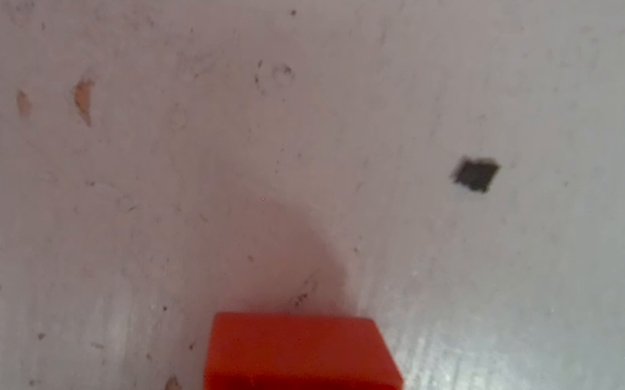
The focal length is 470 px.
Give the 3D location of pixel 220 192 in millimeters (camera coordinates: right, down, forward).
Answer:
(-19, -1, 93)

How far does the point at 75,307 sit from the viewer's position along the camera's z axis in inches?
3.77

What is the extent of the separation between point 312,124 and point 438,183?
2.7 centimetres

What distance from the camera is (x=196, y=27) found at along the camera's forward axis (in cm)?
8.6

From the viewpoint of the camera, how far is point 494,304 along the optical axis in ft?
0.340

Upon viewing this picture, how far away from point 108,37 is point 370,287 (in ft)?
0.232

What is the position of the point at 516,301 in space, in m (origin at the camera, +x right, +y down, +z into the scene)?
(0.040, 0.020, 0.104)

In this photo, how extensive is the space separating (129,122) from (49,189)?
22mm

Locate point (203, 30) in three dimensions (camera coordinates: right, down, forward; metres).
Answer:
(-0.021, -0.029, 0.087)

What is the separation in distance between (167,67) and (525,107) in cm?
6.9

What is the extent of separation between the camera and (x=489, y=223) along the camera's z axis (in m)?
0.099

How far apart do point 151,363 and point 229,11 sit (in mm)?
72

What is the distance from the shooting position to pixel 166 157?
0.091m

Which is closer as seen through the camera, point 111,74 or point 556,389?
point 111,74

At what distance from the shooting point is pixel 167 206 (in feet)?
0.305

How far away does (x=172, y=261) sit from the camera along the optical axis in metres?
0.096

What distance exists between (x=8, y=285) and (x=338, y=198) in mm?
73

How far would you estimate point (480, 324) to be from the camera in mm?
104

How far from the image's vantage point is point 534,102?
95 mm
